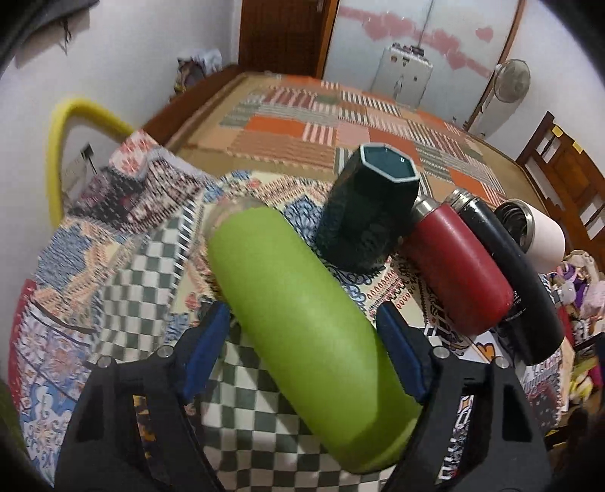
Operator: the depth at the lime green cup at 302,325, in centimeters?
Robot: 10.1 cm.
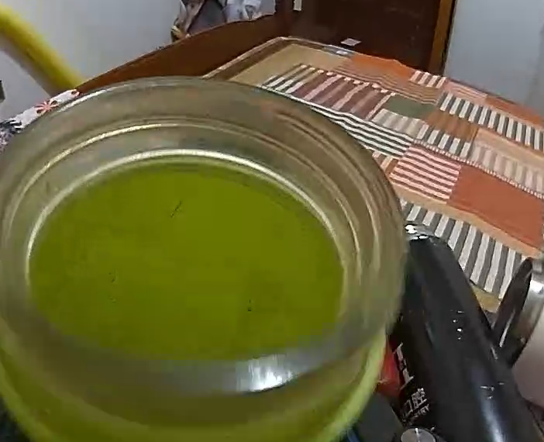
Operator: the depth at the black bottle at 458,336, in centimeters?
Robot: 21.6 cm.
